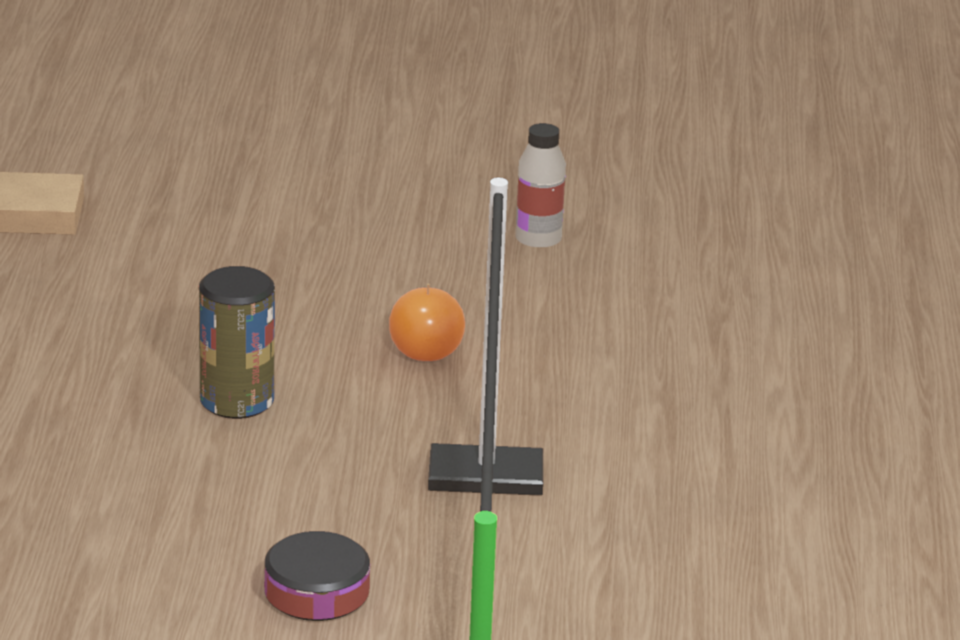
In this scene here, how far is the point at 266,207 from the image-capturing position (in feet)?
10.24

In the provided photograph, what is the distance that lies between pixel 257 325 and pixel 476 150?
1.899ft

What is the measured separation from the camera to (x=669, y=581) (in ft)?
8.46

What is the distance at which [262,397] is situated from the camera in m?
2.77

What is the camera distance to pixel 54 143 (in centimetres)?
322.5

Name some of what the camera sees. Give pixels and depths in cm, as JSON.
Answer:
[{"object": "bottle", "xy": [541, 188], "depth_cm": 303.8}]

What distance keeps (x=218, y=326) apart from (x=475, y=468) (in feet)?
0.84

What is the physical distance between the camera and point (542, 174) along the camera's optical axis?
3.03 metres

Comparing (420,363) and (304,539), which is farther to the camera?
(420,363)

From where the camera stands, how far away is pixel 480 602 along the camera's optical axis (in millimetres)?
2325

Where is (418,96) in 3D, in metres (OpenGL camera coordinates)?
(-0.065, 0.238, -3.352)

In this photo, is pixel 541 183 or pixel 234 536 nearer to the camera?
pixel 234 536

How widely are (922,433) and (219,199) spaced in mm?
765

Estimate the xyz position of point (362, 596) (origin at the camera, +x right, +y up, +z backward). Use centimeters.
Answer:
(-9.4, -22.1, -252.4)

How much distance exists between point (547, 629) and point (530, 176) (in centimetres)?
64.7

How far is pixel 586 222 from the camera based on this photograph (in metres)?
3.12

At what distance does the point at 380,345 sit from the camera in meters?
2.90

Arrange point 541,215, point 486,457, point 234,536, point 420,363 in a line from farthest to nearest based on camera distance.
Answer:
point 541,215, point 420,363, point 234,536, point 486,457
